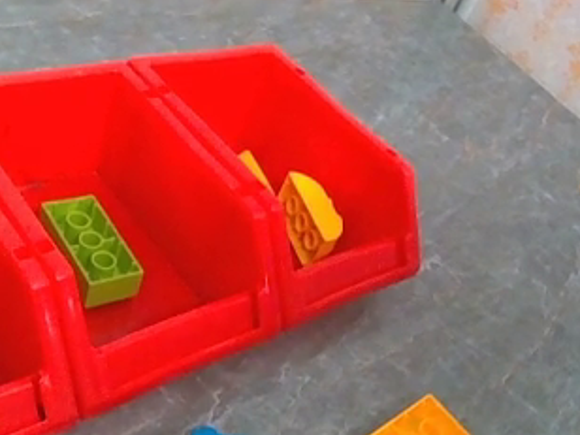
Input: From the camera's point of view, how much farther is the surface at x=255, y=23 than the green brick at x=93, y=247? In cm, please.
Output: 32.6 centimetres.
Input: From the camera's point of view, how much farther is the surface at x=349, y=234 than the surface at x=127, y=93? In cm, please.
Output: 6.5 centimetres.
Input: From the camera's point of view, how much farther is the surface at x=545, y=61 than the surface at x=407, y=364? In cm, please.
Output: 45.5 centimetres.
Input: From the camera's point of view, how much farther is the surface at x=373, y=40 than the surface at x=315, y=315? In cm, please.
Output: 36.9 centimetres.
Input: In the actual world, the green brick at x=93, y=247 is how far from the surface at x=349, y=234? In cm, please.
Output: 17.8 centimetres.
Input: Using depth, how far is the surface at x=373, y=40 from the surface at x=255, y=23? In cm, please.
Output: 13.4 centimetres.
